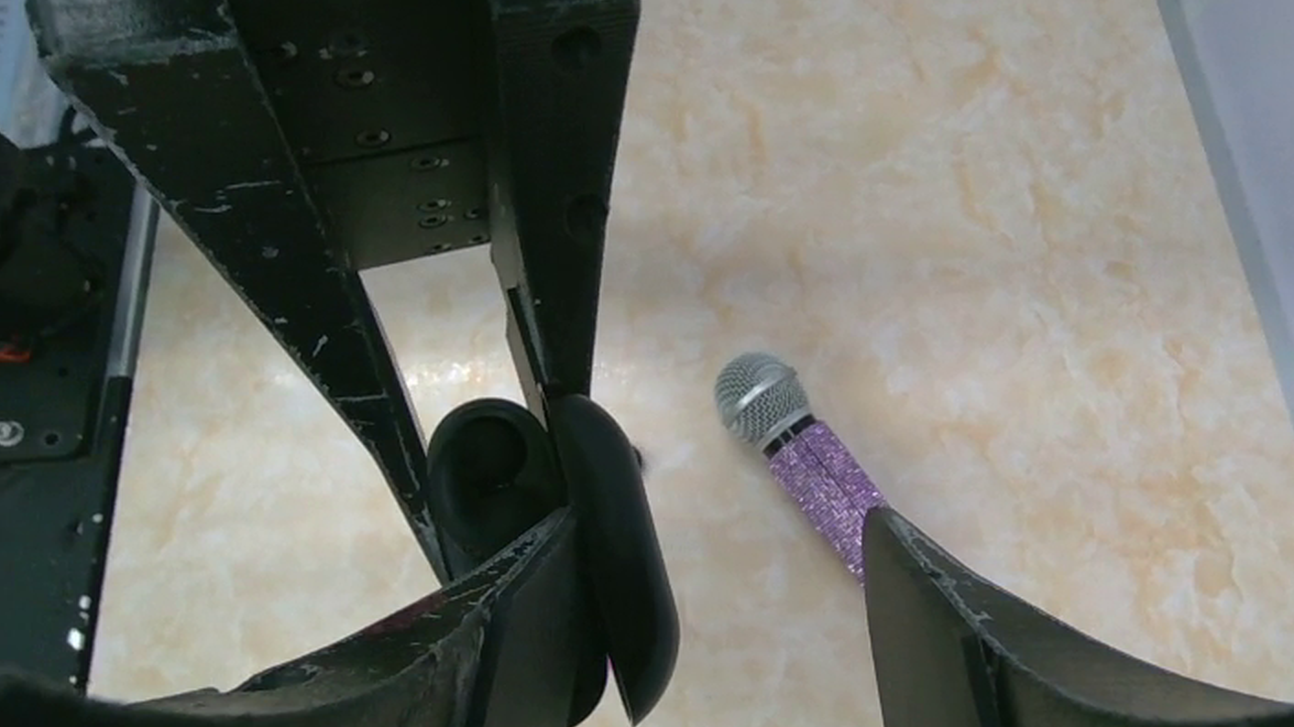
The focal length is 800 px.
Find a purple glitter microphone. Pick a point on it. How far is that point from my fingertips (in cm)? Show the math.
Where the fingertips would meet: pixel (727, 525), depth ~ 14.9 cm
Purple glitter microphone: pixel (761, 400), depth ~ 42.8 cm
Ahead = object depth - fingertip depth = 42.8 - 14.9 = 27.9 cm
Right of the fingertips ~ 1.1 cm
Down from the fingertips ~ -2.9 cm
Distance = sqrt(ahead**2 + right**2 + down**2) = sqrt(27.9**2 + 1.1**2 + (-2.9)**2) = 28.1 cm
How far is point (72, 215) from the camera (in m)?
0.469
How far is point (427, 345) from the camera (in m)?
0.473
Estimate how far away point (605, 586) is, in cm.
13.9
